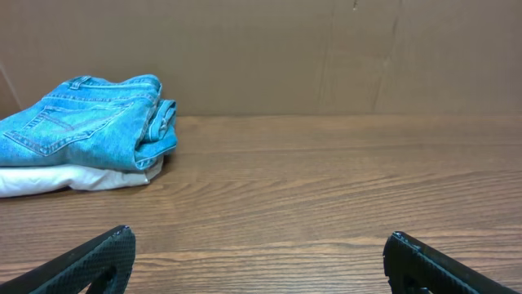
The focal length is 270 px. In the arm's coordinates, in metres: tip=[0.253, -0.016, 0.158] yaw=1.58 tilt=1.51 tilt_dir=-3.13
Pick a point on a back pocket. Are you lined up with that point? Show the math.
Back pocket: at (62, 126)
Spot straight below the gripper: below the image
Gap right in the image ≈ -0.290 m
Gap up in the image ≈ 0.286 m
Image right, in the arm's axes = (cos(yaw), sin(yaw)) = (cos(1.58), sin(1.58)) = (-0.009, 1.000)
Image up, in the arm's axes = (-sin(yaw), cos(yaw)) = (-1.000, -0.009)
Move = gap right · image right + gap up · image up = -0.290 · (-0.009, 1.000) + 0.286 · (-1.000, -0.009) = (-0.283, -0.293) m
Goal = tip + move = (0.253, -0.016) + (-0.283, -0.293) = (-0.030, -0.309) m
Length of the move = √((-0.283)² + (-0.293)²) = 0.407 m
Lined up (within 0.02 m)? 0.407 ≥ 0.02, so no
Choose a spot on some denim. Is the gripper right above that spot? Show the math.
Denim: at (99, 125)
Spot straight below the gripper: below the image
Gap right in the image ≈ -0.225 m
Gap up in the image ≈ 0.269 m
Image right, in the arm's axes = (cos(yaw), sin(yaw)) = (cos(1.58), sin(1.58)) = (-0.009, 1.000)
Image up, in the arm's axes = (-sin(yaw), cos(yaw)) = (-1.000, -0.009)
Move = gap right · image right + gap up · image up = -0.225 · (-0.009, 1.000) + 0.269 · (-1.000, -0.009) = (-0.267, -0.227) m
Goal = tip + move = (0.253, -0.016) + (-0.267, -0.227) = (-0.014, -0.243) m
Length of the move = √((-0.267)² + (-0.227)²) = 0.350 m
Lined up (within 0.02 m)? 0.350 ≥ 0.02, so no
